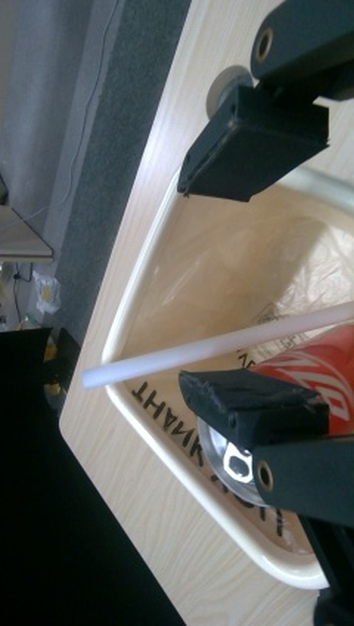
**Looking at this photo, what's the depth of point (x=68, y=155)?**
1.55 m.

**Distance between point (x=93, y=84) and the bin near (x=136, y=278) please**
That's roughly 1.59 m.

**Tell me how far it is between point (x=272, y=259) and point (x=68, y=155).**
The distance is about 1.59 m.

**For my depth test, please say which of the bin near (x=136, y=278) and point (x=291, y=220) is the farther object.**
It's point (x=291, y=220).

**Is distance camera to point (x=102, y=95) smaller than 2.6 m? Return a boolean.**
True

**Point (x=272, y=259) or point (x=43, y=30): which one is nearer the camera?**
Point (x=272, y=259).

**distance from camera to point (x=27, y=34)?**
Looks like 1.66 m.

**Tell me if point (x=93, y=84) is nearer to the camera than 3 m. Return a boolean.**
True

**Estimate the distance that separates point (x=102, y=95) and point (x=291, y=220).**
Looks like 1.46 m.

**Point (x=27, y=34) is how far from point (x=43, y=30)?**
0.16 m

